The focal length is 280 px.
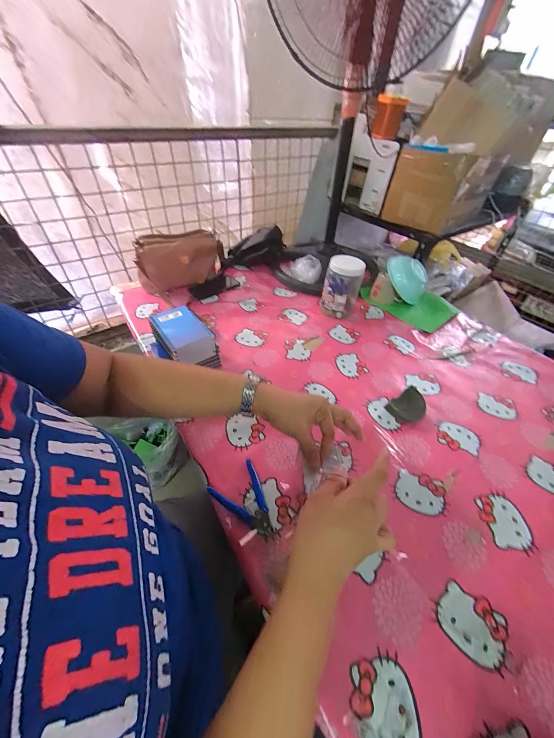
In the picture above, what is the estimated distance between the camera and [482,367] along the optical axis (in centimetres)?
71.0

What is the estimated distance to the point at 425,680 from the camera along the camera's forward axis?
32.1cm

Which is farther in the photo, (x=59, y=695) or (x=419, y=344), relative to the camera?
(x=419, y=344)

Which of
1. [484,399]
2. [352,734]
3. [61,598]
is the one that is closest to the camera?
[61,598]

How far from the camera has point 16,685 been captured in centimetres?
12.1

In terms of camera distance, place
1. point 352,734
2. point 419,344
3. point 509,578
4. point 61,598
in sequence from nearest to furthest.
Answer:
point 61,598
point 352,734
point 509,578
point 419,344

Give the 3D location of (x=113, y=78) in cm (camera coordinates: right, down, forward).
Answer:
(-66.5, -118.5, 113.9)

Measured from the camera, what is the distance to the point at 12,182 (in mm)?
1043

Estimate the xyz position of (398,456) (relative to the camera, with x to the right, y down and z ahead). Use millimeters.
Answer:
(227, 165, 523)

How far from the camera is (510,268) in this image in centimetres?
144.5

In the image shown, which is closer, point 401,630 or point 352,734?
point 352,734

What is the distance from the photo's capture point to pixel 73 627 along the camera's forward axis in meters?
0.146

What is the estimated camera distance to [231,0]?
51.88 inches

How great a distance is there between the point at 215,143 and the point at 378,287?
0.679 metres

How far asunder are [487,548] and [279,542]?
0.314 meters

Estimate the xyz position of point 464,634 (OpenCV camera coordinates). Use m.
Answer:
(0.234, 0.332, 0.349)

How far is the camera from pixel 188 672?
244mm

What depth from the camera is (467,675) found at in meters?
0.323

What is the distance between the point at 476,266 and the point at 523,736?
1610mm

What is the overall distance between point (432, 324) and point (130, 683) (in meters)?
0.940

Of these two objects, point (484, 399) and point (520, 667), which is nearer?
point (520, 667)

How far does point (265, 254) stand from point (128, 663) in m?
1.091

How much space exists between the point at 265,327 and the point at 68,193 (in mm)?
640
